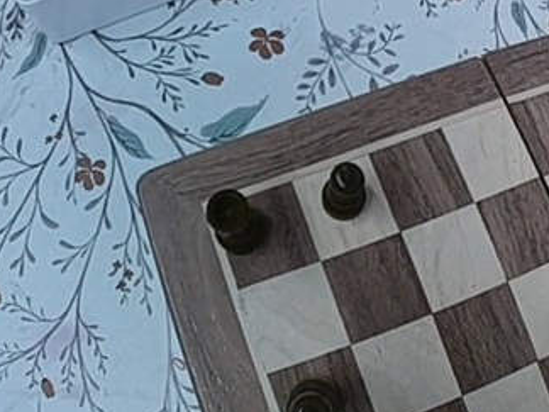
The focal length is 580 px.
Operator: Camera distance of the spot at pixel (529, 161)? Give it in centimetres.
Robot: Roughly 20.1 cm
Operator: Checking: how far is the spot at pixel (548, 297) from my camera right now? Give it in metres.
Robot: Roughly 0.188 m
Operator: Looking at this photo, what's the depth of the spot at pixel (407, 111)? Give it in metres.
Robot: Roughly 0.209 m
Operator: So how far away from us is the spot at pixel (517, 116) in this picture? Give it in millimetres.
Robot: Roughly 206 mm
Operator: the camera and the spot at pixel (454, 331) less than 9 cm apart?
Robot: No
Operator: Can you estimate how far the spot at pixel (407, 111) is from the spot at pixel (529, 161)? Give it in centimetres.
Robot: Roughly 5.0 cm
